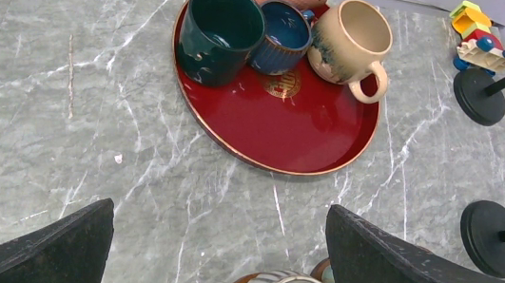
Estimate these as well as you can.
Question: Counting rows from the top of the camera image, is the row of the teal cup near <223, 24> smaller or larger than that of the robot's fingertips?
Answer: The row number is smaller for the teal cup near <223, 24>.

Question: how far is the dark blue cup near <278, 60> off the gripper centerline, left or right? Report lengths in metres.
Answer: Something like 0.057 m to the right.

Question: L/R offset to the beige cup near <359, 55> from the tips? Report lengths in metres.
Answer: Around 0.156 m to the right.

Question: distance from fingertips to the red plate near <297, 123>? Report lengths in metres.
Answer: That's about 0.361 m.

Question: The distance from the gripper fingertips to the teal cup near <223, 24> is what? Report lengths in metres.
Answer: Looks like 0.358 m.

